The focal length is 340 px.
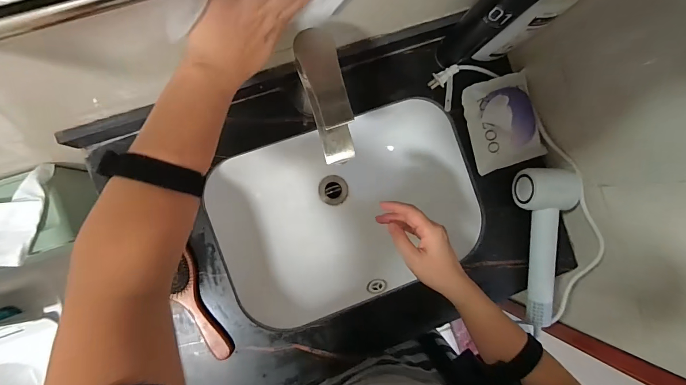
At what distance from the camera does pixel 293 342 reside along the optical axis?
540mm

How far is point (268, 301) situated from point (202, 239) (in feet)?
0.581

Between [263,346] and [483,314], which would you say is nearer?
[483,314]

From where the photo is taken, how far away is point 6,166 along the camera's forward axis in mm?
549

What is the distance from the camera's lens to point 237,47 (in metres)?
0.317

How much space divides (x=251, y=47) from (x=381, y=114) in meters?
0.375

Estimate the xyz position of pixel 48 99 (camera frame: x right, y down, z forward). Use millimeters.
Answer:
(-482, -152, 558)

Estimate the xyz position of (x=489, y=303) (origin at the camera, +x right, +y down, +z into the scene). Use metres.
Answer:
(0.183, 0.139, 0.424)

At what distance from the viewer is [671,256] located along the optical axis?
0.500 metres

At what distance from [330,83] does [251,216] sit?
35.2cm

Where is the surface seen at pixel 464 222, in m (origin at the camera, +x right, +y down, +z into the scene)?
(0.220, 0.054, 0.616)

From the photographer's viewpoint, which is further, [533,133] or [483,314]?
[533,133]

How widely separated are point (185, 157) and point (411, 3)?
1.547 ft

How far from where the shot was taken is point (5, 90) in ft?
1.735

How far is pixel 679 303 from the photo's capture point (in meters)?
0.491

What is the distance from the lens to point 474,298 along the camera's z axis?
1.398 feet

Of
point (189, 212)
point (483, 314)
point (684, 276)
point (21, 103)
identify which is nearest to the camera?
point (189, 212)

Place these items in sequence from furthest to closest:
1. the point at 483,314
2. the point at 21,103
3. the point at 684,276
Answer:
the point at 21,103
the point at 684,276
the point at 483,314

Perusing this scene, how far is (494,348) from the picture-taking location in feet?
1.365

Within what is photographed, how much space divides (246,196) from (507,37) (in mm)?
502

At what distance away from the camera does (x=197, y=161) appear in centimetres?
30.3

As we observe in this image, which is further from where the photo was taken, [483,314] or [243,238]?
[243,238]

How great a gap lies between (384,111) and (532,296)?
0.418 metres
